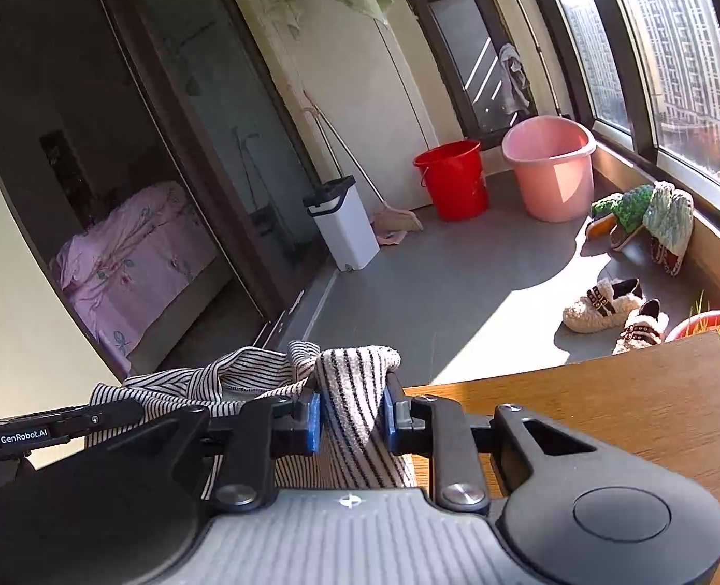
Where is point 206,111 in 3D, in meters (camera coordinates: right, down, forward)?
(-0.767, -0.909, 1.671)

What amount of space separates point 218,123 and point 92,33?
2.746ft

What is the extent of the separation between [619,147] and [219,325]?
1.948 m

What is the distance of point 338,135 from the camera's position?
1829 millimetres

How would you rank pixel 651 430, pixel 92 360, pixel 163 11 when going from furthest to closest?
pixel 163 11 → pixel 92 360 → pixel 651 430

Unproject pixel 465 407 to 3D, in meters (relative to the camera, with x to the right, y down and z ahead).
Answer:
(0.071, 0.078, 0.246)

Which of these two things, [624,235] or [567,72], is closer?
[624,235]

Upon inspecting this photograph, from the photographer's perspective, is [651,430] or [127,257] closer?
[651,430]

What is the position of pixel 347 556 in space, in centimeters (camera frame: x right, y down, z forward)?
(-0.2, 3.9, 4.7)

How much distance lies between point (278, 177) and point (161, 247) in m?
0.733

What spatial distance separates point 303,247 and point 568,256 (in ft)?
4.563

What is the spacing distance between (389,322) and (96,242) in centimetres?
117.7

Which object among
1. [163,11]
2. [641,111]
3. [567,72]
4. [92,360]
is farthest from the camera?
[567,72]

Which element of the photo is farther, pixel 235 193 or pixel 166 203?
pixel 166 203

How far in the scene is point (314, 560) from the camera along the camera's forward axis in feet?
0.151

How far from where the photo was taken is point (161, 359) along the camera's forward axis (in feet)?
5.136

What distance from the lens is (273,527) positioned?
51 millimetres

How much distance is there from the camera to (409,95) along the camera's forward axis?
1797 millimetres

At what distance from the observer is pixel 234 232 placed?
54.63 inches

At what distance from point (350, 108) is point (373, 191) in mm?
465

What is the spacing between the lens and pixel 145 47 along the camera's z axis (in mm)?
1024

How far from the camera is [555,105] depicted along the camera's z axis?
1.617 m

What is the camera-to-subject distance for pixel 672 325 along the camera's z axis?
76.1cm
